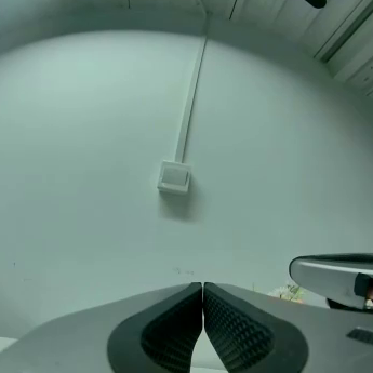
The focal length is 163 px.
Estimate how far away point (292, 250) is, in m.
0.523
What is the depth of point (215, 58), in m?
0.623
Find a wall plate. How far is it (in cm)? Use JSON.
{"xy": [173, 178], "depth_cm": 44.7}
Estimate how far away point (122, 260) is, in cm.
42.1
